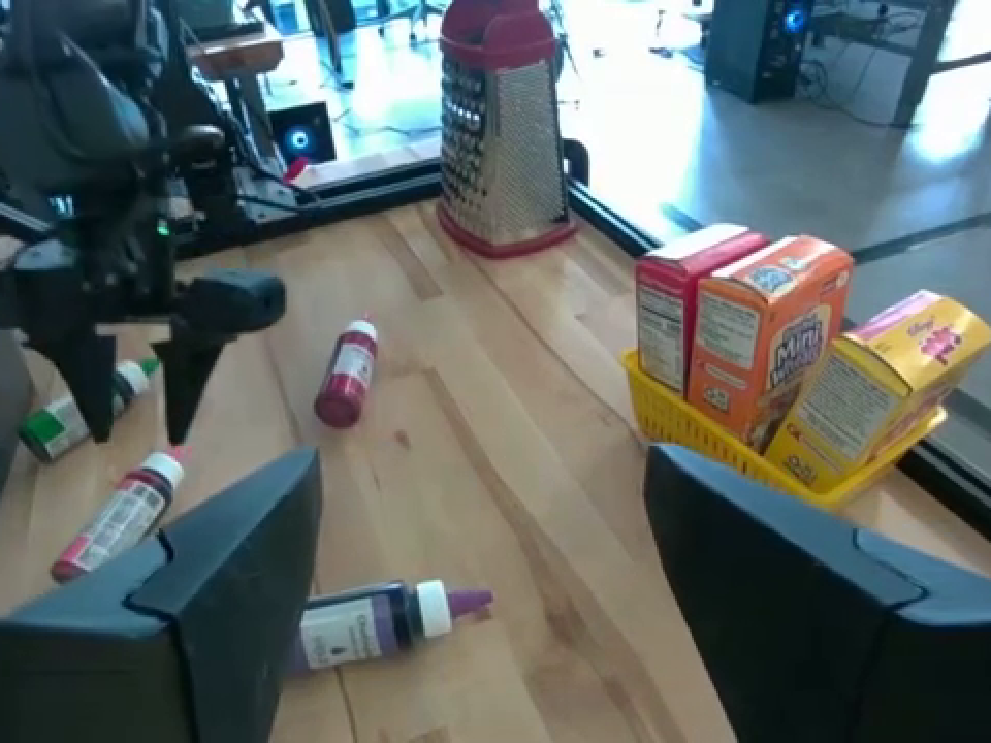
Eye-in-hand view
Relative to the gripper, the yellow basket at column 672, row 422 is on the right.
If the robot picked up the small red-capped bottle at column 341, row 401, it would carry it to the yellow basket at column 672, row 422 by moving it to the right in the frame.
